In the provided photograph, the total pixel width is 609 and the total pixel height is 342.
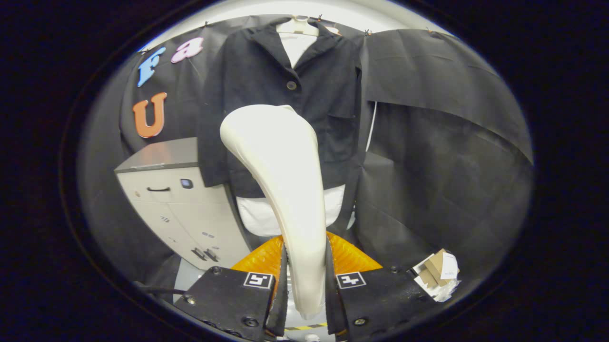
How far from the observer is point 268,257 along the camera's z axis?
0.092m

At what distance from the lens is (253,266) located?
0.077m
